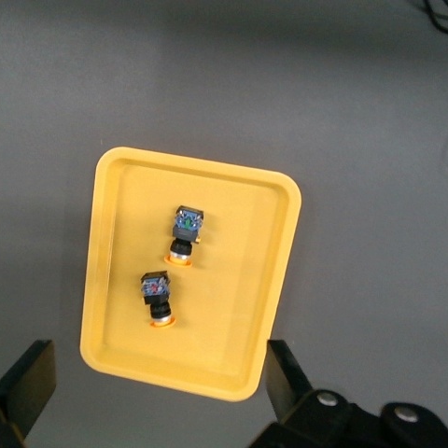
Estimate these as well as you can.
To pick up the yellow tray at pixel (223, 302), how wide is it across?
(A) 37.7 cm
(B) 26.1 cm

B

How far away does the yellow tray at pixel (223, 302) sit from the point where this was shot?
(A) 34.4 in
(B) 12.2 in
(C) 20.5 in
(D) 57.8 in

C

